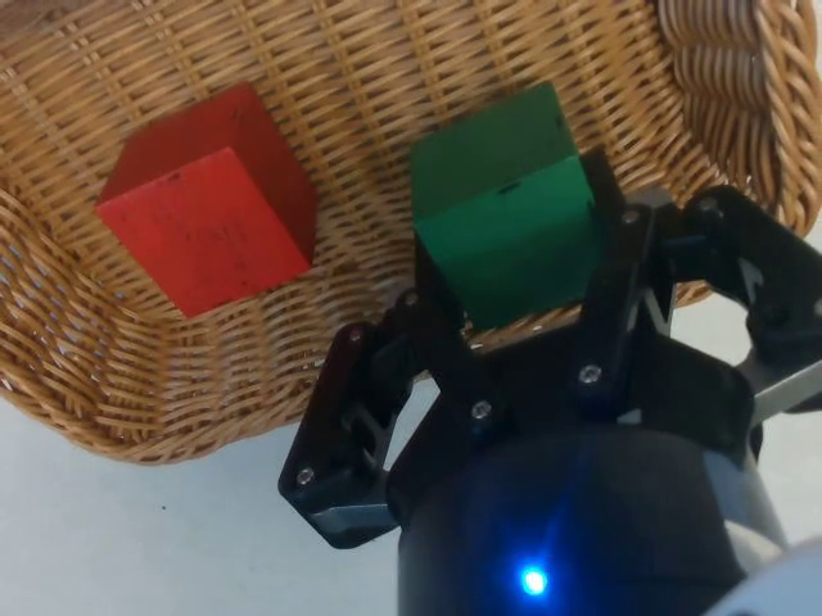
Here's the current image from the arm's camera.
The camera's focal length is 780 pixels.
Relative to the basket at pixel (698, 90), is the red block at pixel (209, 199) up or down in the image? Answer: down
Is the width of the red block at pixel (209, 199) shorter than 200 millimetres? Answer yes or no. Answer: Yes
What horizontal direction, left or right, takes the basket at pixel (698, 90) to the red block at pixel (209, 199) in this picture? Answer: left
